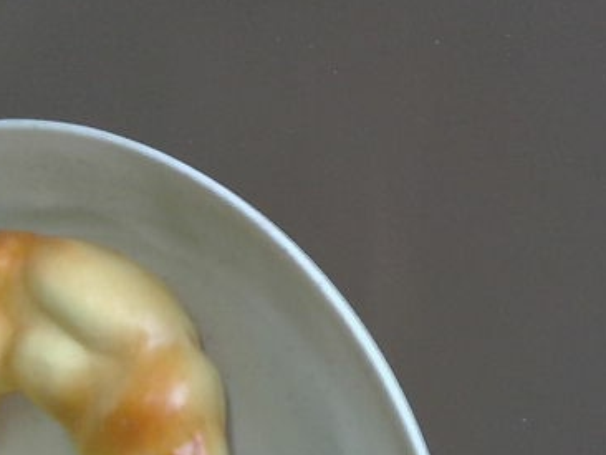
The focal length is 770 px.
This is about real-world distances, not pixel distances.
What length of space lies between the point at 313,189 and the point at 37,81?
0.461 feet

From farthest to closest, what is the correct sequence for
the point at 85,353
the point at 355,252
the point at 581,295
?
the point at 355,252
the point at 581,295
the point at 85,353

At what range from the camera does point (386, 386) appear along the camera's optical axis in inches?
7.08

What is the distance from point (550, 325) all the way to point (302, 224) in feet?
0.344

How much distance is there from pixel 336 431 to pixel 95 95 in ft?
0.709

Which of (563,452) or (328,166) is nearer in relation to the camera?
(563,452)

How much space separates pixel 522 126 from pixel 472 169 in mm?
24

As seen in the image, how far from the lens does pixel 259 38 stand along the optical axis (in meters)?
0.314

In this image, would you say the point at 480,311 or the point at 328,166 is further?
the point at 328,166

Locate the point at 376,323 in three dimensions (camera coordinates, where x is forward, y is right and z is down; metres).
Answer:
(0.301, 0.029, 0.038)

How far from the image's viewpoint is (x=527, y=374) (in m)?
0.280

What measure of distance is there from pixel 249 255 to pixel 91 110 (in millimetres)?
194

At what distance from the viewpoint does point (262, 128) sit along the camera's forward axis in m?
0.316

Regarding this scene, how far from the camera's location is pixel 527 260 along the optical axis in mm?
278

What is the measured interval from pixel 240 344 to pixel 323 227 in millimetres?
138

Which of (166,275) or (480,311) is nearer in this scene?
(166,275)

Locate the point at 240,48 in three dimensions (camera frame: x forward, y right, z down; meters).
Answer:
(0.317, -0.025, -0.073)

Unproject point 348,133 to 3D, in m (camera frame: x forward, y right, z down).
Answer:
(0.302, 0.018, -0.037)

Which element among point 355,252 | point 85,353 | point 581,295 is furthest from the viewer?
point 355,252

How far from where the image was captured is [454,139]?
28.6 centimetres

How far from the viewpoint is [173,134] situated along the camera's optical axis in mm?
331

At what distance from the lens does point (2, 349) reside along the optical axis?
6.86 inches

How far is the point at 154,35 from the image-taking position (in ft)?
1.090
